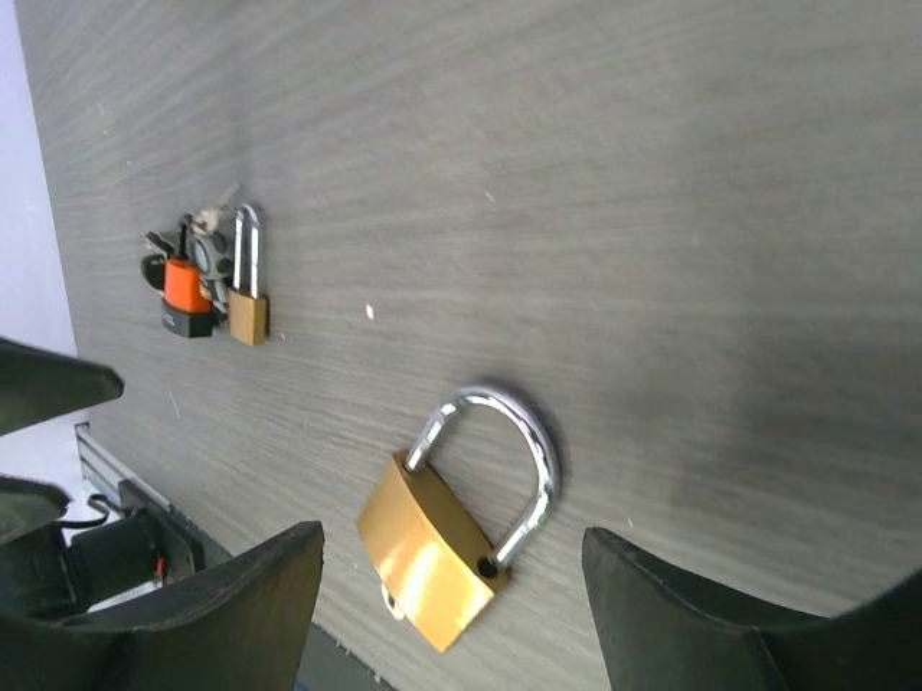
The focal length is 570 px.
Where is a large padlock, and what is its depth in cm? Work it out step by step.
Position in the image: (430, 559)
Edges: (393, 457), (517, 553)
Span in pixels = √((517 - 393)² + (553 - 457)²) = 157 px
Physical span ≈ 6.1 cm
Depth = focal length · physical span / span in pixels = 570 · 6.1 / 157 = 22.1 cm
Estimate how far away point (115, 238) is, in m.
0.459
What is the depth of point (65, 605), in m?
0.378
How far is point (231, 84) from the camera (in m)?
0.275
